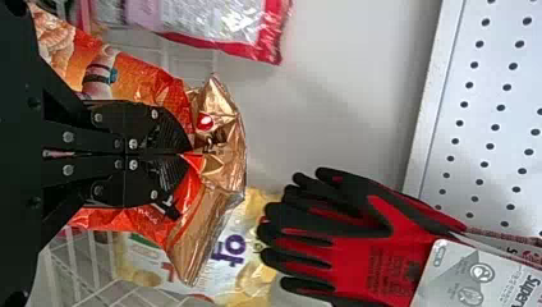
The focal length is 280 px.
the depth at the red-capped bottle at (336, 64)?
I can't find the red-capped bottle in this picture.

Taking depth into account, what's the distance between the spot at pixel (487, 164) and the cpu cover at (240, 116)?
No cpu cover in view, so I can't say.

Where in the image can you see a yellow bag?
(256, 271)

